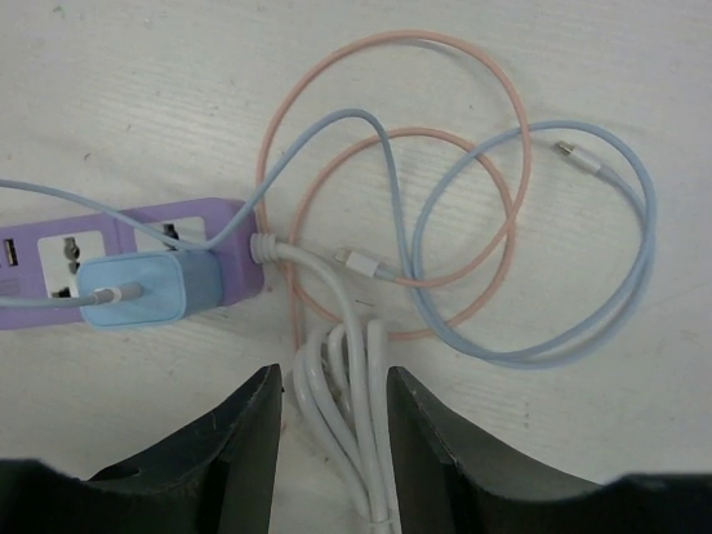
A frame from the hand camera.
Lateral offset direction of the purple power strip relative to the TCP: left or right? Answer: left
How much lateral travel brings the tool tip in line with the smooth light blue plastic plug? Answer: left: 5.6 cm
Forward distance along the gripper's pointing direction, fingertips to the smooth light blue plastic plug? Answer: ~4.5 cm
